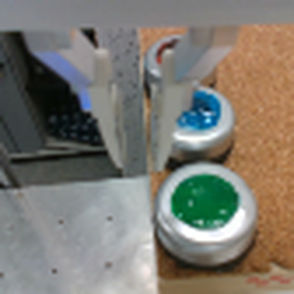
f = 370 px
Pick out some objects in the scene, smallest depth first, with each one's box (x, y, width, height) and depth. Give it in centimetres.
- green push button light: [172, 175, 66, 56], 23.5 cm
- perforated metal plate: [0, 178, 158, 116], 74.2 cm
- perforated metal plate: [98, 28, 49, 147], 109.0 cm

